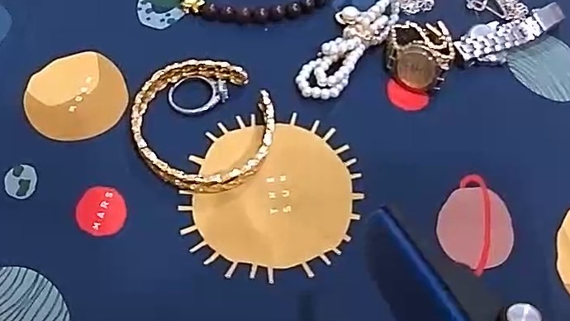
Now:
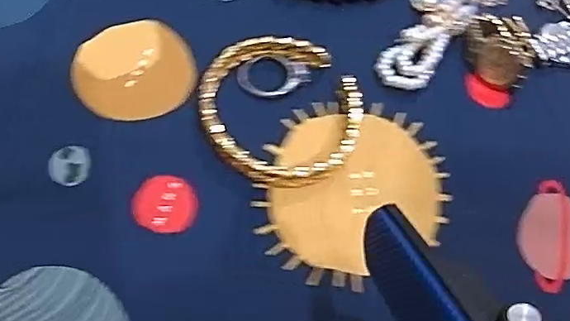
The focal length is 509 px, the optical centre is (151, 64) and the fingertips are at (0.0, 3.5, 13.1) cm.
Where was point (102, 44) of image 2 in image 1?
[50, 74]
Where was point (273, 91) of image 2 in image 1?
[198, 108]
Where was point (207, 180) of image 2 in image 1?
[138, 189]
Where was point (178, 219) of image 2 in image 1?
[113, 223]
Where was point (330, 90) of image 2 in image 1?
[250, 104]
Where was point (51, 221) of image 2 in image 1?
[6, 229]
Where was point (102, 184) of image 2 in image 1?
[48, 196]
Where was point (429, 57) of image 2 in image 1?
[344, 68]
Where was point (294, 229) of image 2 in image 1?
[213, 229]
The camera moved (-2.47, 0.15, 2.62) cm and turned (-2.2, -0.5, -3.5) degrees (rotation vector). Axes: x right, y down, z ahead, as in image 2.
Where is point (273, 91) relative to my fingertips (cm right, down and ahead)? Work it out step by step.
Match in image 1: (198, 108)
Lens distortion: small
Corrected for the turn = (198, 108) rotated by (2.2, 0.5, 3.5) degrees = (200, 91)
Shift in x = 200 - 273 = -73 px
Pixels from centre = 200 - 151 = 49 px
Depth = (focal length · move right - pixels from centre · move ahead) / shift = (509 · (-2.47) - 49 · 2.62) / (-73) = (-1257.23 - 128.38) / (-73) = -1385.61 / (-73) = 19.0 cm
Right of the camera = (x - centre x) · depth / focal length = (273 - 151) · 19.0 / 509 = 4.6 cm
Down from the camera = (y - centre y) · depth / focal length = (91 - 64) · 19.0 / 509 = 1.0 cm
Offset = (right, down, depth) - fingertips = (4.6, 1.0, 19.0) - (0.0, 3.5, 13.1) = (4.6, -2.5, 5.9) cm
Would closing now pinch that exact spot? no
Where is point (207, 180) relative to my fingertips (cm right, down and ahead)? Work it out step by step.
Match in image 1: (138, 189)
Lens distortion: small
Corrected for the turn = (138, 189) rotated by (2.2, 0.5, 3.5) degrees = (136, 168)
Shift in x = 136 - 207 = -71 px
Pixels from centre = 136 - 151 = -15 px
Depth = (focal length · move right - pixels from centre · move ahead) / shift = (509 · (-2.47) - (-15) · 2.62) / (-71) = (-1257.23 - (-39.3)) / (-71) = -1217.93 / (-71) = 17.2 cm
Right of the camera = (x - centre x) · depth / focal length = (207 - 151) · 17.2 / 509 = 1.9 cm
Down from the camera = (y - centre y) · depth / focal length = (180 - 64) · 17.2 / 509 = 3.9 cm
Offset = (right, down, depth) - fingertips = (1.9, 3.9, 17.2) - (0.0, 3.5, 13.1) = (1.9, 0.4, 4.1) cm
Would closing now pinch that exact spot? no
